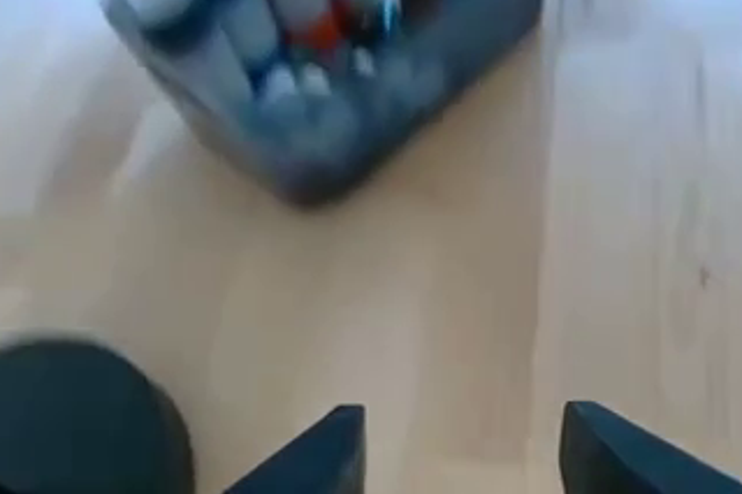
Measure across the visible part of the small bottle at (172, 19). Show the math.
Physical size ≈ 3.0 cm
Opposite edges: (146, 40), (197, 0)
Size in pixels = √((197 − 146)² + (40 − 0)²) = 65 px
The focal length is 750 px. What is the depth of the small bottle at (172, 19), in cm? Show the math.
Distance = focal length × physical size / size in pixels = 750 × 3.0 / 65 = 34.6 cm
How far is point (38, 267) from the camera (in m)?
0.402
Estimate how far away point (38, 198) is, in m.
0.434
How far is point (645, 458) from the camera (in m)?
0.084
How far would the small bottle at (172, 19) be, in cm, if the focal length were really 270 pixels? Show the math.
Distance = focal length × physical size / size in pixels = 270 × 3.0 / 65 = 12.5 cm
